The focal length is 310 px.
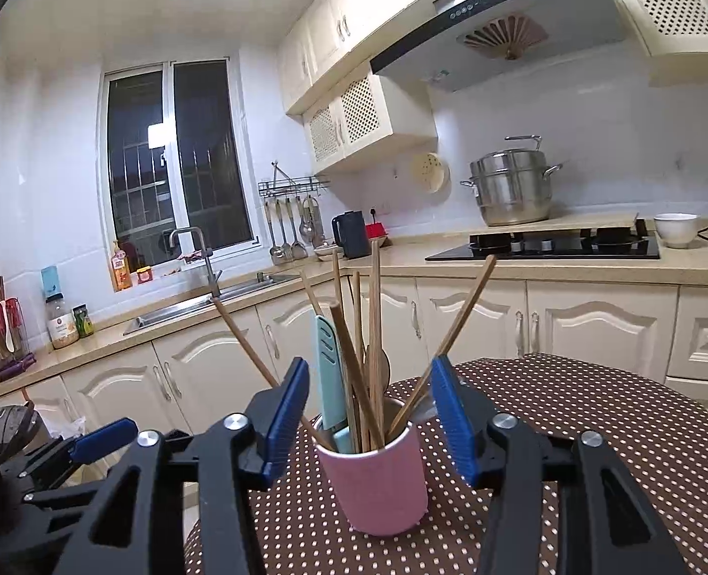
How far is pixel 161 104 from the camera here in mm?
1340

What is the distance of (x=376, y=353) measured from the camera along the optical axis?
0.801 feet

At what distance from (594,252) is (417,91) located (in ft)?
3.774

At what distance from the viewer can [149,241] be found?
1.401 m

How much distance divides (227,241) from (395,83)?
48.10 inches

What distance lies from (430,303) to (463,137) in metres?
0.849

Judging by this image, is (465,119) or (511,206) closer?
(511,206)

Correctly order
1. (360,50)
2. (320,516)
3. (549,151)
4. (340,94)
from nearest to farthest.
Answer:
(320,516) < (549,151) < (360,50) < (340,94)

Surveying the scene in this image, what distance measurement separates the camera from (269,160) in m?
1.666

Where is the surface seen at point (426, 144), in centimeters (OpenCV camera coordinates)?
(36.3, -73.1, 143.2)

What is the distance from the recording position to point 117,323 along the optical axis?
1.200 metres

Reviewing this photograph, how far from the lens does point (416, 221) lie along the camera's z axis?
1.662 meters

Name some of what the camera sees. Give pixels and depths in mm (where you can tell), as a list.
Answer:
- cup (376,485): 191 mm
- steel pot (510,191): 841 mm
- chopsticks (375,316)
- white bowl (675,229)

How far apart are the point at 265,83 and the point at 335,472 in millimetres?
2079

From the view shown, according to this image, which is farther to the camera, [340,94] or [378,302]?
[340,94]

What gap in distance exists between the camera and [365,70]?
1.193 metres

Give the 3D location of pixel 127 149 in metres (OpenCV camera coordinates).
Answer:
(-1.299, -0.778, 1.275)

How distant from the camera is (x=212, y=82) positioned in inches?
58.25
